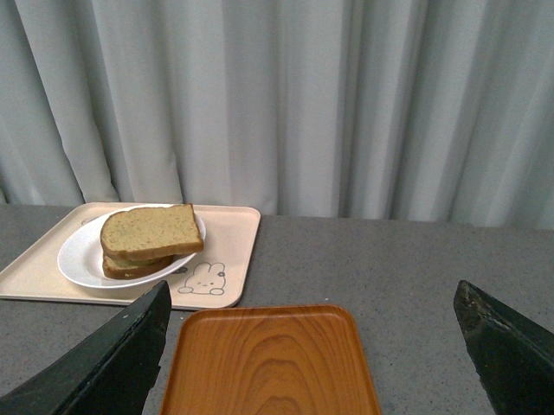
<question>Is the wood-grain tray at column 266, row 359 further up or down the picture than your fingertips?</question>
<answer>down</answer>
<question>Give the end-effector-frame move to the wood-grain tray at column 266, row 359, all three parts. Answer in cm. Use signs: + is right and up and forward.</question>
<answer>(-2.2, -28.0, 18.5)</answer>
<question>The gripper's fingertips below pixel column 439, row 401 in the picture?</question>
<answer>no</answer>
